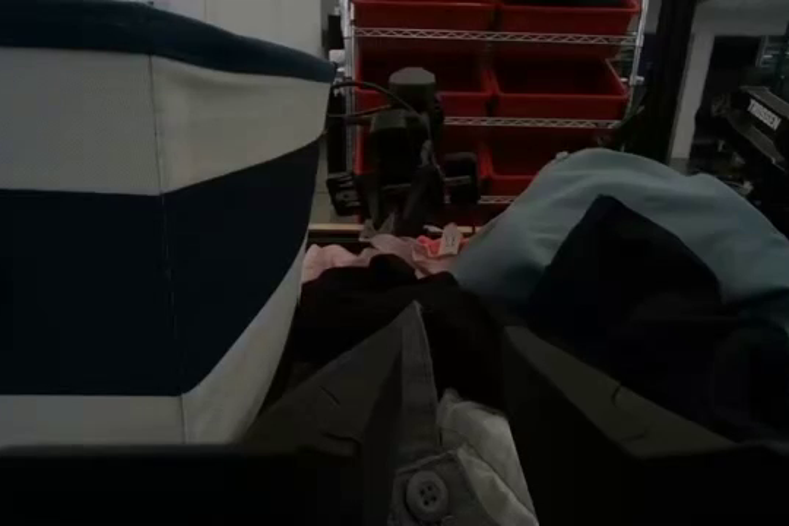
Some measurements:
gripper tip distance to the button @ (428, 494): 0.098 metres.
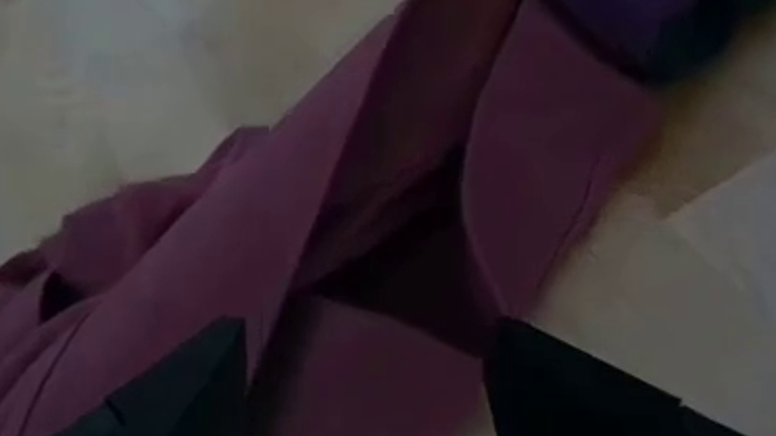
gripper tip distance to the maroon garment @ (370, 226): 0.063 metres.
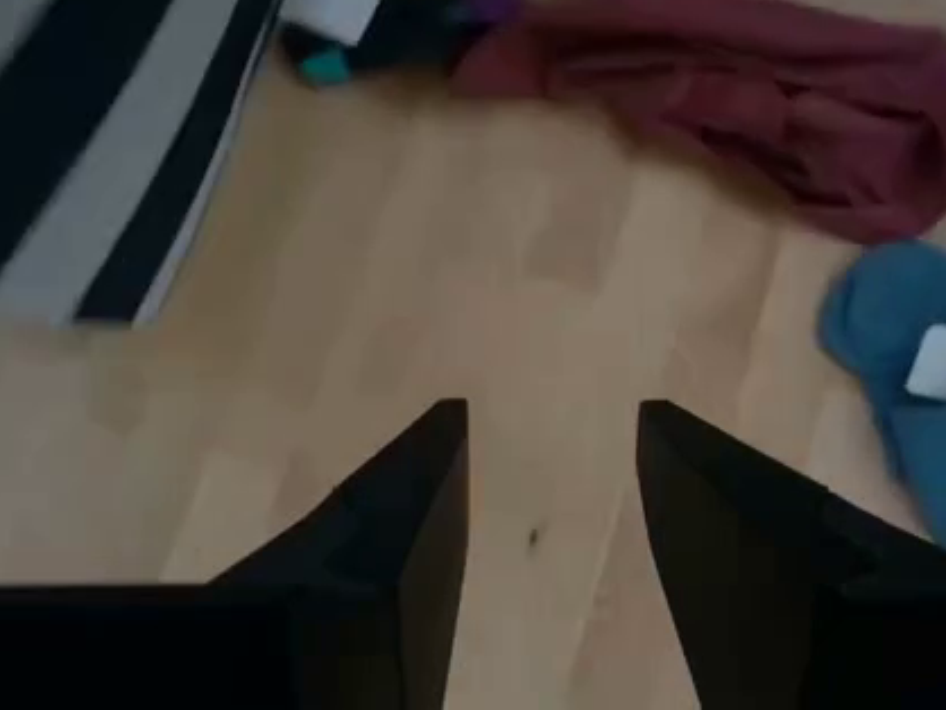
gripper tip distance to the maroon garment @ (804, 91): 0.328 metres.
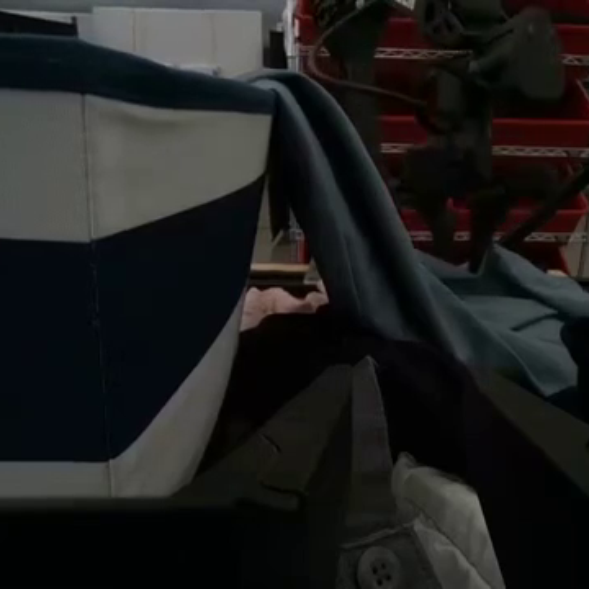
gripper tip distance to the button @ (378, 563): 0.102 metres.
